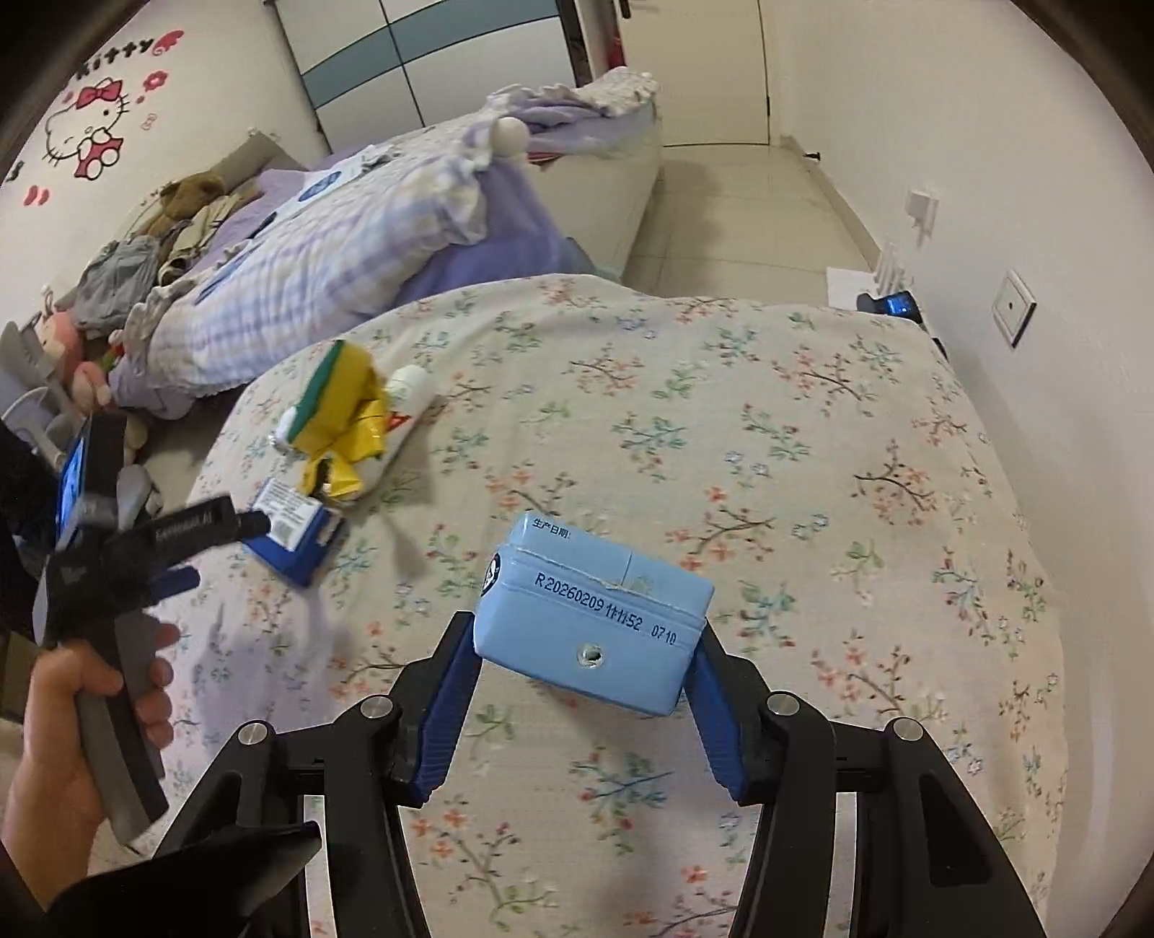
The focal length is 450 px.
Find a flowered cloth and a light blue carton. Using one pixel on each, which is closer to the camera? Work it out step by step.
Flowered cloth: pixel (811, 460), depth ~ 24.3 cm
Light blue carton: pixel (583, 613), depth ~ 9.9 cm
Comparison: 9.9 < 24.3
Closer: light blue carton
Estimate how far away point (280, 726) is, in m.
0.207
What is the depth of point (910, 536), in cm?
19.7
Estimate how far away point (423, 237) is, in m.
0.350
